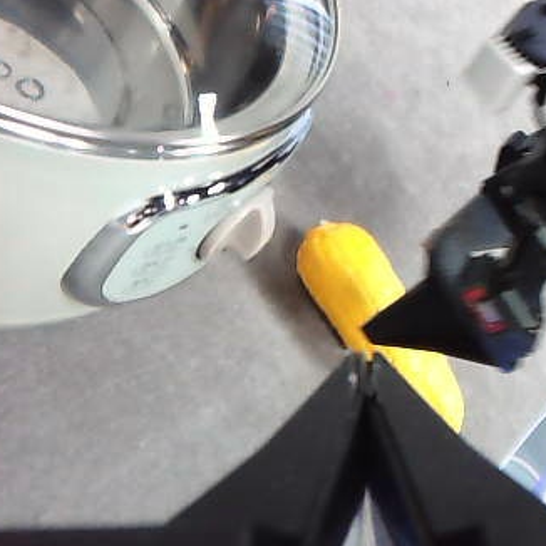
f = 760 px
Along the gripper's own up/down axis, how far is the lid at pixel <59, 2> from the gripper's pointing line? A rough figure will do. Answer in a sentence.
Aligning the fingers with the lid at pixel <59, 2>, as seen in the wrist camera, takes a vertical move of 43 mm up.

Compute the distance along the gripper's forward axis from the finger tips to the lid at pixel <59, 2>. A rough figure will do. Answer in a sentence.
The forward distance from the fingertips along the tool axis to the lid at pixel <59, 2> is 280 mm.

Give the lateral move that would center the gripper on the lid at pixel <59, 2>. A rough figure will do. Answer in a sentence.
The TCP must translate sideways to align with the lid at pixel <59, 2>, by 151 mm to the left.

